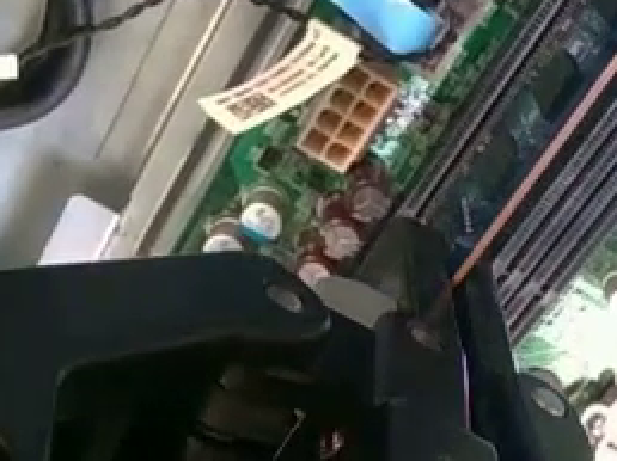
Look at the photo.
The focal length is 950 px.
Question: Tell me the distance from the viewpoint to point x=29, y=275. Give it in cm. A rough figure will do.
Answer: 9 centimetres

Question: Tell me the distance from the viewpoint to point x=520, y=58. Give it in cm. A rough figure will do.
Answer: 16 centimetres

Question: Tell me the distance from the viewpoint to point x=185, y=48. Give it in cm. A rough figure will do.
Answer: 18 centimetres

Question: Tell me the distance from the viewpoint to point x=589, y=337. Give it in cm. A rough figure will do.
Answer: 19 centimetres

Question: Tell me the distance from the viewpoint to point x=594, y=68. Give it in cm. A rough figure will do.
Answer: 16 centimetres

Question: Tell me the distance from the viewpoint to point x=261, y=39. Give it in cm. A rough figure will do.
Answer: 18 centimetres

